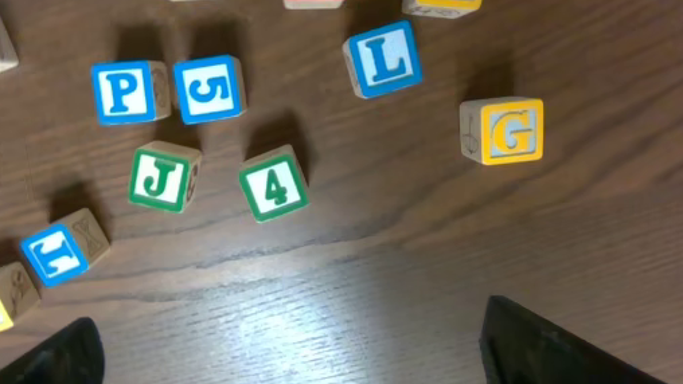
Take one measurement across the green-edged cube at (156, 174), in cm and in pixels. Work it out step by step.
Physical span: about 3.3 cm
Edges: (133, 169), (194, 183)
Apparent span = sqrt((194 - 133)^2 + (183 - 169)^2) = 63 px
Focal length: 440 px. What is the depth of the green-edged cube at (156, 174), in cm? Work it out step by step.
Depth = focal length * physical span / apparent span = 440 * 3.3 / 63 = 23.0 cm
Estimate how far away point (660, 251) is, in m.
0.256
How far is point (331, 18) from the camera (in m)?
0.234
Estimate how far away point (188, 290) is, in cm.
27.6
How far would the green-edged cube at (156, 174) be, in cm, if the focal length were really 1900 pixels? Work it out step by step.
Depth = focal length * physical span / apparent span = 1900 * 3.3 / 63 = 99.5 cm
